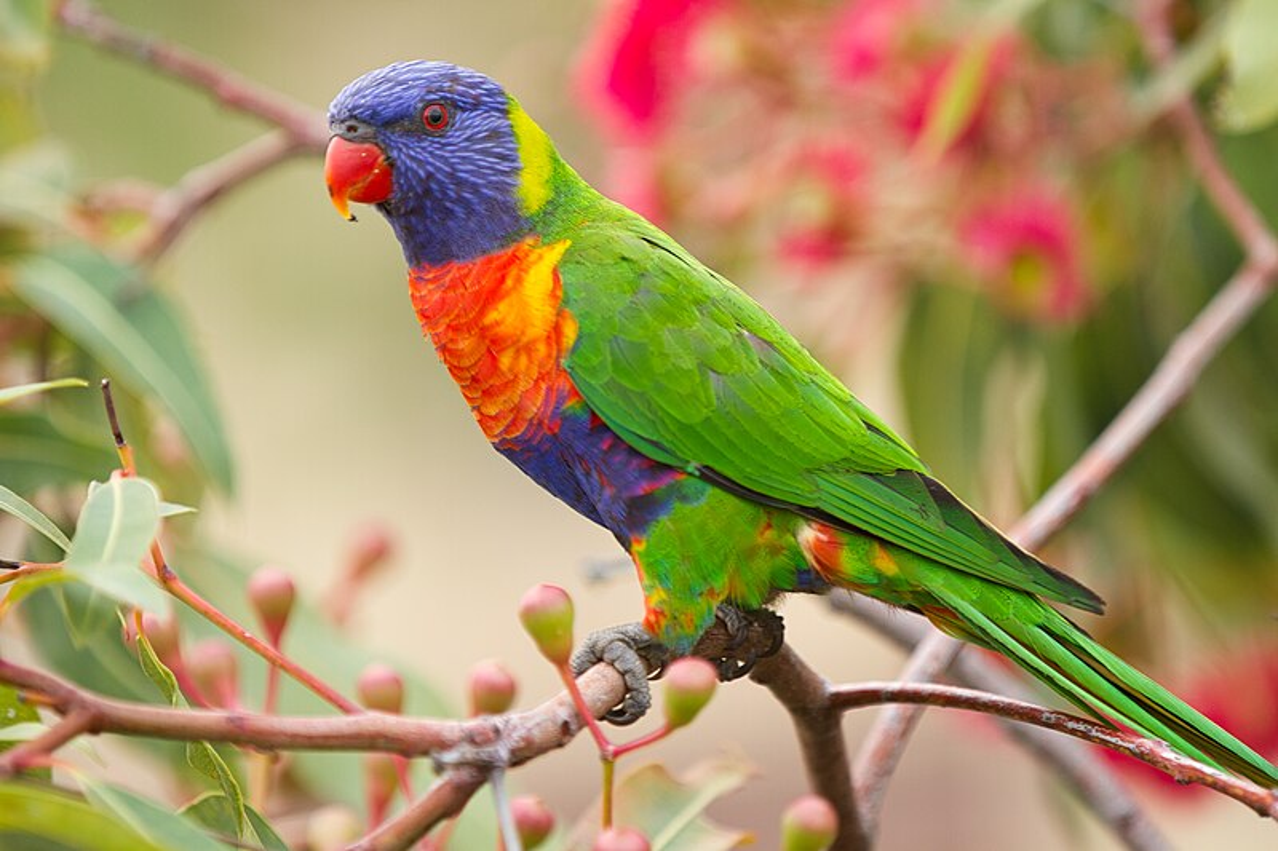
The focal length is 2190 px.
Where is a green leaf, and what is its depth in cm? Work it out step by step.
Pixel: (128, 339)
Endpoints: (48, 256), (230, 489)
Span in pixels = √((230 - 48)² + (489 - 256)²) = 296 px
Actual span ≈ 7.5 cm
Depth = focal length × actual span / span in pixels = 2190 × 7.5 / 296 = 55.5 cm
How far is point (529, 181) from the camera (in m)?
0.489
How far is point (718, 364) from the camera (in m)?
0.472
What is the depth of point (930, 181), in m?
0.595
